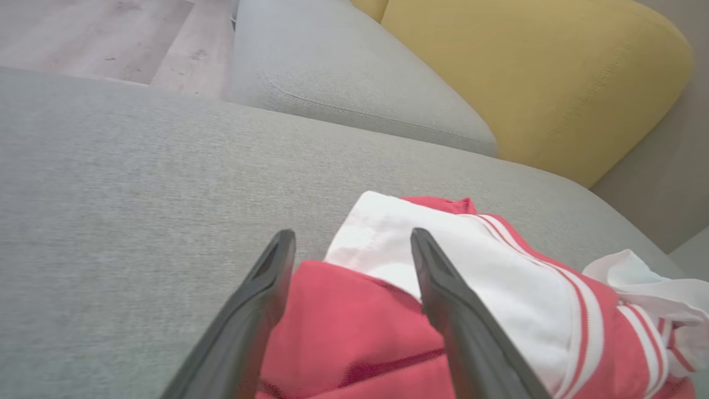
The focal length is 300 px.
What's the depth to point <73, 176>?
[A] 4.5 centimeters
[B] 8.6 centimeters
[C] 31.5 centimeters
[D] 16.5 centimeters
D
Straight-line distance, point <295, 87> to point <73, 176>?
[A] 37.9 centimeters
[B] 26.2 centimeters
A
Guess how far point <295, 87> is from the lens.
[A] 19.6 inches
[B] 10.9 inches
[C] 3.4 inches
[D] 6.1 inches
A
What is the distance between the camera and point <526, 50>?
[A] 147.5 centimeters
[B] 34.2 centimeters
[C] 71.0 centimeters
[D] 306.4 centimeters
C
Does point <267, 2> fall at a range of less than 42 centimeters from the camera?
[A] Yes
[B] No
B
